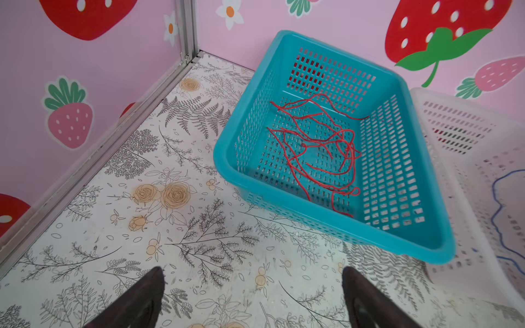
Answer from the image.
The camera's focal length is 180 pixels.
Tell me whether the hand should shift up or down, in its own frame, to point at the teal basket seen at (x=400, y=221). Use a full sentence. In the gripper frame, the vertical direction toward the teal basket seen at (x=400, y=221) is down.
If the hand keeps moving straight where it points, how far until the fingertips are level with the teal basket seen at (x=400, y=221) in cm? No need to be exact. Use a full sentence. Counting only the direction the gripper points, the teal basket seen at (x=400, y=221) is ahead of the jaw tips by 12 cm.
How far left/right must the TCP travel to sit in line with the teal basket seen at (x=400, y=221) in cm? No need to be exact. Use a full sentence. The horizontal offset in the image from the tool tip to the teal basket seen at (x=400, y=221) is 19 cm right.
